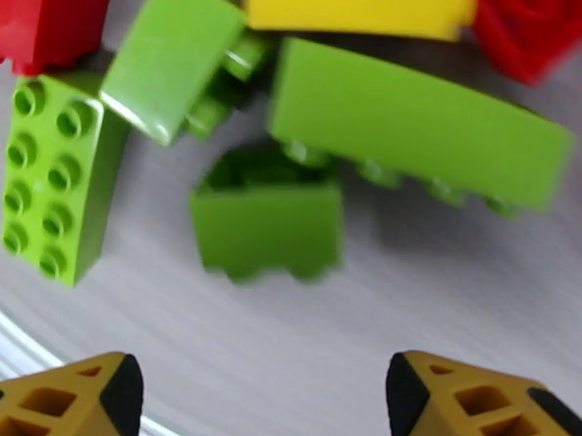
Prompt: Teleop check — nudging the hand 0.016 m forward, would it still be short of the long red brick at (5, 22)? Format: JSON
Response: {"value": true}

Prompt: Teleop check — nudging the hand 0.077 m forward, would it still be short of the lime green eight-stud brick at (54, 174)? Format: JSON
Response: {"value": false}

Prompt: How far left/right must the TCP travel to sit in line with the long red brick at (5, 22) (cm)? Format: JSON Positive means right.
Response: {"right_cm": -6.5}

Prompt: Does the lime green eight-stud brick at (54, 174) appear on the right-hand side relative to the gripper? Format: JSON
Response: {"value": false}

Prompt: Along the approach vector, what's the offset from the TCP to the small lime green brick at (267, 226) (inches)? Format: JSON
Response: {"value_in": 0.5}

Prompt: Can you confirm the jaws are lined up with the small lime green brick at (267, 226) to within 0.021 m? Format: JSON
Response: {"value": false}

